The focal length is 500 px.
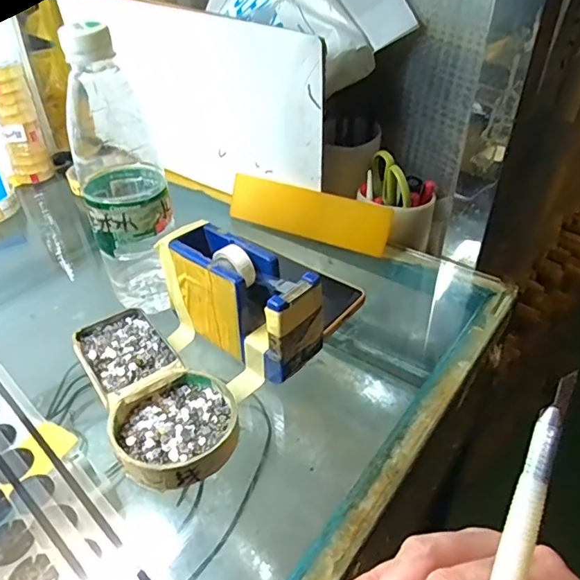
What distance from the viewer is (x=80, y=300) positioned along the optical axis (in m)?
0.740

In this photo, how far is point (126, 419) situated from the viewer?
346 mm

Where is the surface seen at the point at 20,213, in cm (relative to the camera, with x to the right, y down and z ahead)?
(-33.5, -9.5, 62.2)

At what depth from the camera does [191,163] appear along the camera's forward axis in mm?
648

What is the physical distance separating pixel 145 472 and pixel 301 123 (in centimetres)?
35.9

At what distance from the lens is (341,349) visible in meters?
0.644

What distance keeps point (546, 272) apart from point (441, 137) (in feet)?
2.014

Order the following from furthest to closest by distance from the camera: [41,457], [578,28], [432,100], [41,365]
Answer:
[41,365]
[432,100]
[578,28]
[41,457]

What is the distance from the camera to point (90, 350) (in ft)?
1.290

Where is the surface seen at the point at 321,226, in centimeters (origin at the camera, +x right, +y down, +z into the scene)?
(3.3, -6.7, 52.5)

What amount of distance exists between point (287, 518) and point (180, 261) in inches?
10.40

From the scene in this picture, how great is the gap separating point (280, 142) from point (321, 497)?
0.366 m

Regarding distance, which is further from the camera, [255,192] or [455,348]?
[255,192]

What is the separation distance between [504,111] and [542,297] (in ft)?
1.893

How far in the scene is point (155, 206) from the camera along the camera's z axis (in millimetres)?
394

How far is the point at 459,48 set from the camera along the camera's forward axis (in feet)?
1.581

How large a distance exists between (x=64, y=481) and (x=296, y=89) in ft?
1.273

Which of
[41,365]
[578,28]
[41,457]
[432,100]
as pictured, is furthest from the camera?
[41,365]

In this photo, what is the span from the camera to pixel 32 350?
65.8 centimetres

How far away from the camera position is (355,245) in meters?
0.516

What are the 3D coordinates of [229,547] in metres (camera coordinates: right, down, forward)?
(-0.055, 0.233, 0.454)

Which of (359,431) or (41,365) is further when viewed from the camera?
(41,365)

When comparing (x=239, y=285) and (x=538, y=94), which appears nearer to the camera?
(x=239, y=285)
